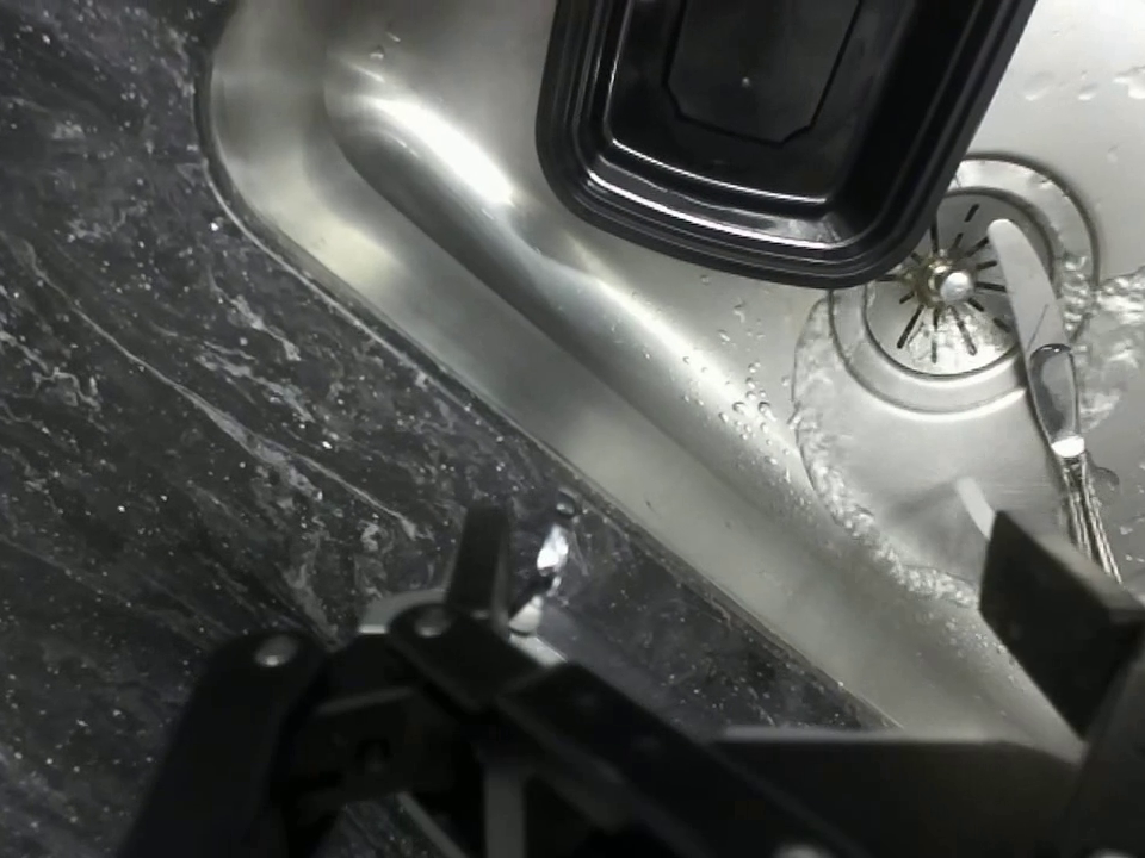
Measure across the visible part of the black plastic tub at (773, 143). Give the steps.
Real size ≈ 15.4 cm
Edge pixels: (537, 144), (969, 144)
Size in the image = 969 - 537 = 432 px
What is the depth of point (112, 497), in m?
0.275
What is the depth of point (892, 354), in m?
0.408
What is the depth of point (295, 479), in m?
0.269
